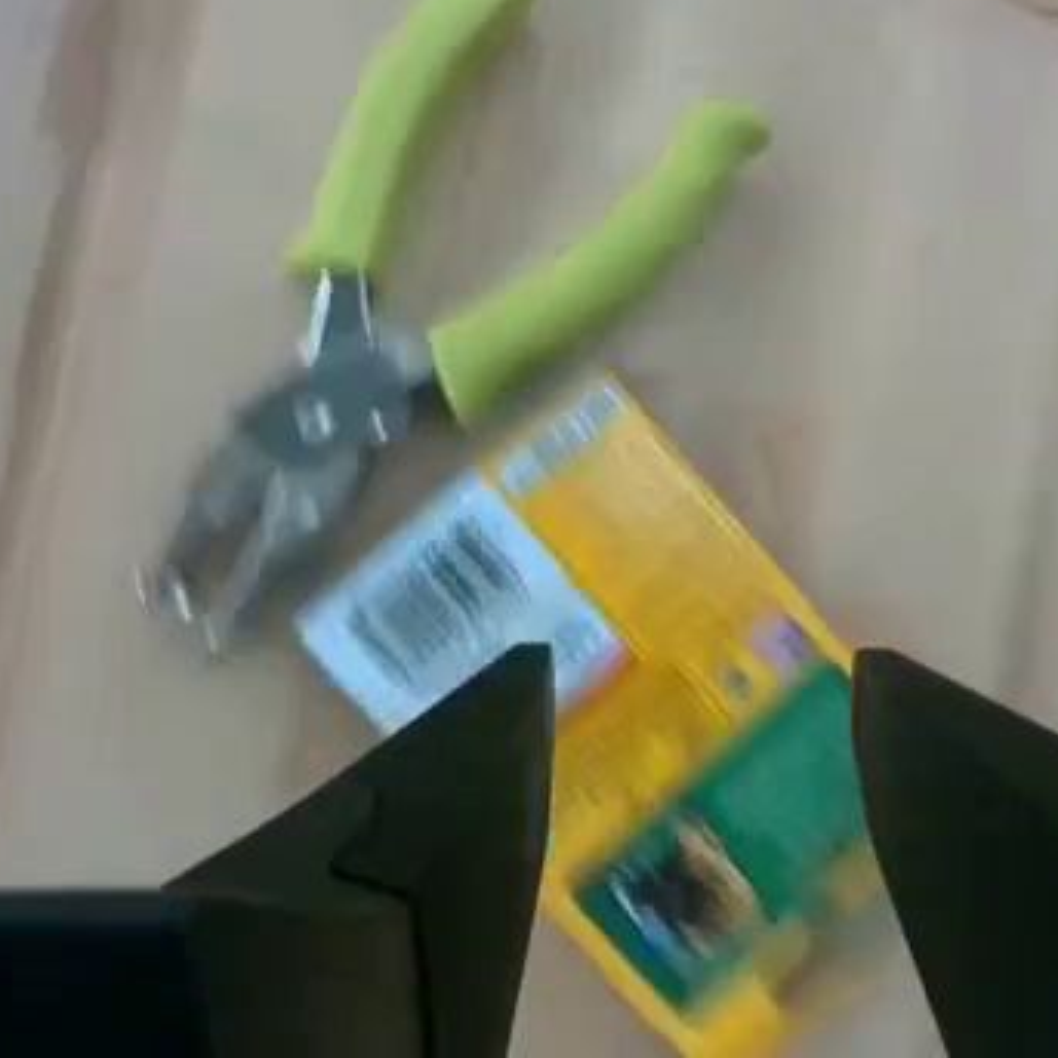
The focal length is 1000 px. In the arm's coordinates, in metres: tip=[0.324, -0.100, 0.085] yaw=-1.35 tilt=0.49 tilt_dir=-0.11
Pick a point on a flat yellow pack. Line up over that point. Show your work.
Flat yellow pack: pixel (667, 717)
Spot straight below the gripper: (612, 665)
Offset right in the image ≈ 0.010 m
Offset up in the image ≈ -0.009 m
Image right, in the arm's axes = (cos(yaw), sin(yaw)) = (cos(-1.35), sin(-1.35)) = (0.219, -0.976)
Image up, in the arm's axes = (-sin(yaw), cos(yaw)) = (0.976, 0.219)
Move = offset right · image right + offset up · image up = 0.010 · (0.219, -0.976) + (-0.009) · (0.976, 0.219) = (-0.007, -0.012) m
Target = tip + move = (0.324, -0.100) + (-0.007, -0.012) = (0.317, -0.112) m
Distance to move = √((-0.007)² + (-0.012)²) = 0.014 m
Lined up to begin with (within 0.02 m)? 0.014 < 0.02, so yes
